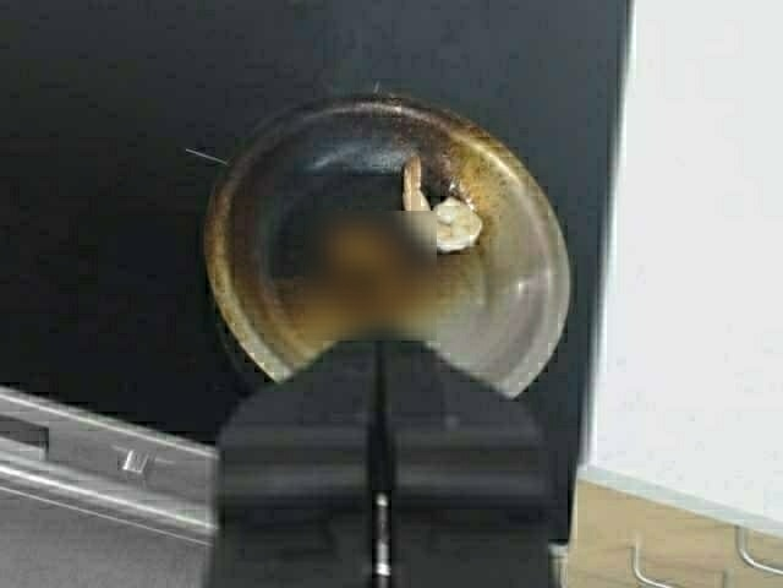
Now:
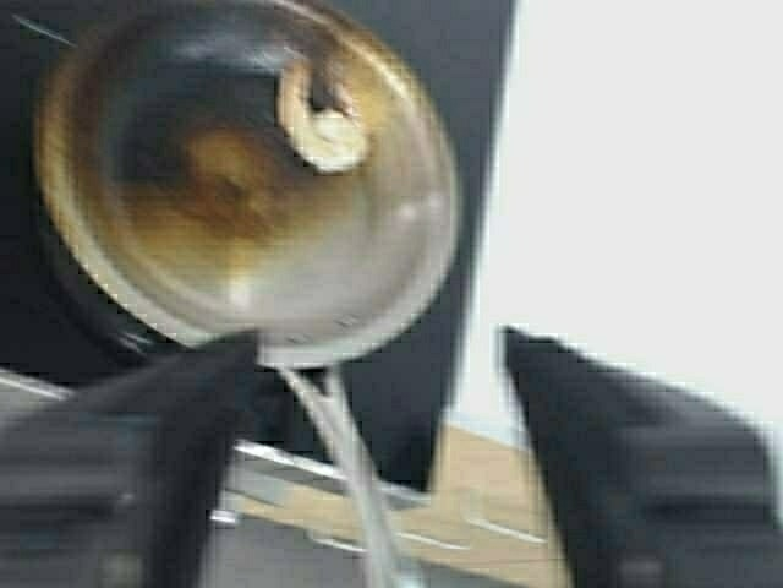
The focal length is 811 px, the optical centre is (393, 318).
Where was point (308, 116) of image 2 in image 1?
[427, 205]
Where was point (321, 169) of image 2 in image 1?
[441, 249]
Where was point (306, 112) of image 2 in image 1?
[424, 201]
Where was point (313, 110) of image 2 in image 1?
[431, 199]
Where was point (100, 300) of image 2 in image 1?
[262, 379]
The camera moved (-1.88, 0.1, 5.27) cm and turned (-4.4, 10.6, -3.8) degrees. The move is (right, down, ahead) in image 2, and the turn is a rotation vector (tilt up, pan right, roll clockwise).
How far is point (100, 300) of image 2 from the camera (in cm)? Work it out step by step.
Same point in image 1: (262, 379)
Lens distortion: small
Without the rotation = (262, 379) rotated by (4.4, -10.6, 3.8) degrees = (100, 304)
Disparity in y = 304 - 300 = 4 px, too small to triangulate
Depth ≈ 34.7 cm
